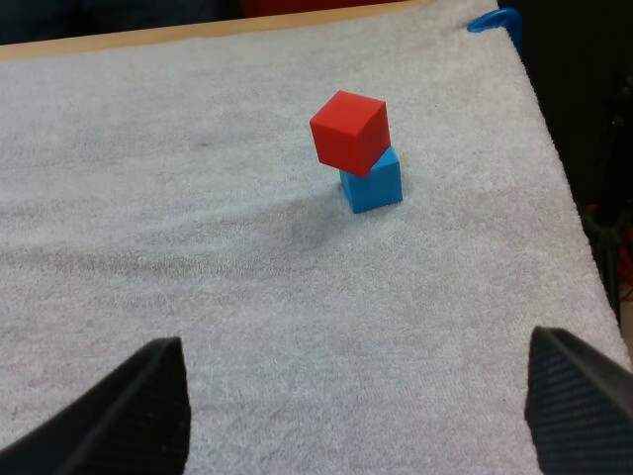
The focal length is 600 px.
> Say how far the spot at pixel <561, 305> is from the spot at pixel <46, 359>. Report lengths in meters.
roughly 0.337 m
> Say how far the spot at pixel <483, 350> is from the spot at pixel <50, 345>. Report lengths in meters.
roughly 0.285 m
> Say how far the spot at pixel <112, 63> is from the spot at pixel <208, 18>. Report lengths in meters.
roughly 0.192 m
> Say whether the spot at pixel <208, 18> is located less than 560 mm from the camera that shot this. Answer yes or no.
no
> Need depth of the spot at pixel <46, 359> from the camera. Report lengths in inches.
roughly 15.9 in
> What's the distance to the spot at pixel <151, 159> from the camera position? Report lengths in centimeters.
roughly 54.0 cm
